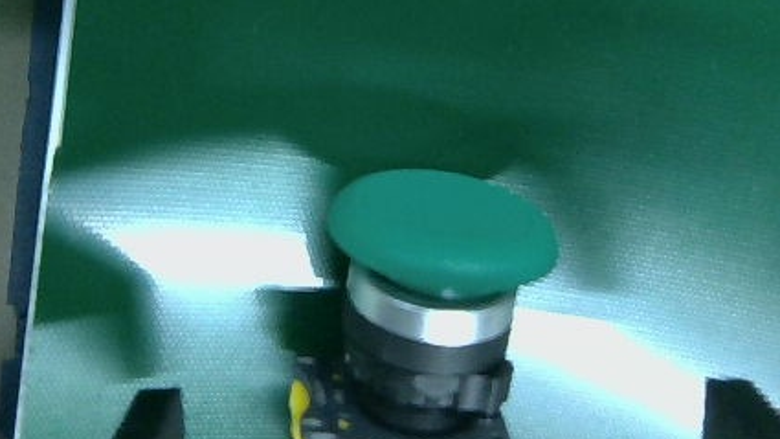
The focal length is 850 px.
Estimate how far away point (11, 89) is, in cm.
20.9
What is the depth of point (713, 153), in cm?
16.2
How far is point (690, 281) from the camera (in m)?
0.17
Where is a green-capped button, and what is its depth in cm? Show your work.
Position in the image: (446, 234)
Endpoints: (332, 210), (554, 258)
Size in pixels = sqrt((554 - 332)**2 + (258 - 210)**2) = 227 px
Actual size ~ 3.9 cm
Distance from the camera = focal length * actual size / size in pixels = 850 * 3.9 / 227 = 14.6 cm
